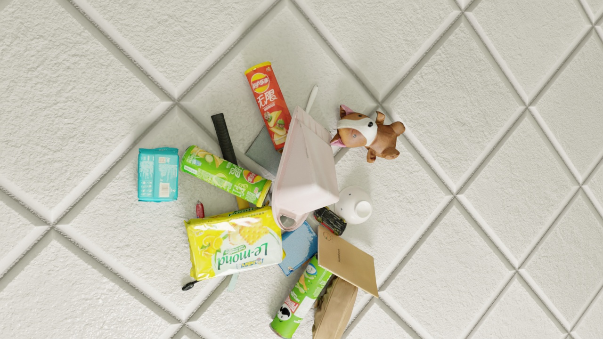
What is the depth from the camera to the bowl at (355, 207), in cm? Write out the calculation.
Opposite edges: (353, 185), (353, 224)
True size parallel to the image plane ≈ 11.1 cm
Size in pixels = 224 - 185 = 39 px
Focal length ≈ 430 px
Distance from the camera = focal length × true size / size in pixels = 430 × 11.1 / 39 = 122.4 cm
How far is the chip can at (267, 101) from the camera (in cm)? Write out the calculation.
Opposite edges: (250, 67), (283, 148)
True size parallel to the image plane ≈ 21.8 cm
Size in pixels = √((283 - 250)² + (148 - 67)²) = 87 px
Distance from the camera = focal length × true size / size in pixels = 430 × 21.8 / 87 = 107.7 cm
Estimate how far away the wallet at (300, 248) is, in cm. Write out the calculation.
Opposite edges: (278, 265), (317, 236)
True size parallel to the image plane ≈ 13.1 cm
Size in pixels = √((317 - 278)² + (265 - 236)²) = 49 px
Distance from the camera = focal length × true size / size in pixels = 430 × 13.1 / 49 = 115.0 cm
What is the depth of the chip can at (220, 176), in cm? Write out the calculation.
Opposite edges: (182, 156), (266, 195)
True size parallel to the image plane ≈ 22.3 cm
Size in pixels = √((266 - 182)² + (195 - 156)²) = 93 px
Distance from the camera = focal length × true size / size in pixels = 430 × 22.3 / 93 = 103.1 cm
